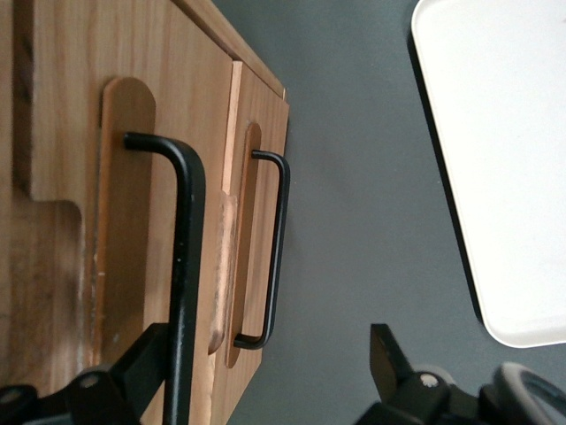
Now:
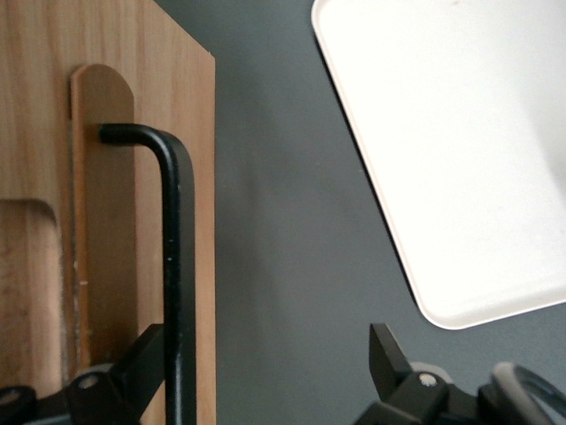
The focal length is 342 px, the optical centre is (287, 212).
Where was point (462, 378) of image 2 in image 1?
hidden
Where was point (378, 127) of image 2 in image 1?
[463, 138]
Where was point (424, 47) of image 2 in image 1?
[524, 61]
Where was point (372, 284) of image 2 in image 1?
[437, 294]
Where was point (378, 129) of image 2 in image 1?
[464, 141]
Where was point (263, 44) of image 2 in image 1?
[353, 41]
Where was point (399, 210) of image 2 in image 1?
[474, 224]
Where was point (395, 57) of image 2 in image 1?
[492, 69]
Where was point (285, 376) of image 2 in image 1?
[335, 374]
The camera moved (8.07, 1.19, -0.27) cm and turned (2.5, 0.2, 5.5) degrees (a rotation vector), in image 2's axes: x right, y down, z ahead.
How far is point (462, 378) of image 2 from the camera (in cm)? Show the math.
Same point in image 1: hidden, so can't triangulate
Depth by eye ≈ 37.0 cm
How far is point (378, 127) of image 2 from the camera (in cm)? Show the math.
Same point in image 1: (463, 138)
Lens distortion: small
Without the rotation = (463, 138) rotated by (-2.5, -0.2, -5.5) degrees = (453, 137)
Disparity in x = 453 - 378 = 75 px
Pixels from centre = 453 - 287 = 166 px
Depth = (focal length * move right - pixels from centre * move ahead) / disparity = (342 * 8.07 - 166 * (-0.27)) / 75 = (2759.94 - (-44.82)) / 75 = 2804.76 / 75 = 37.4 cm
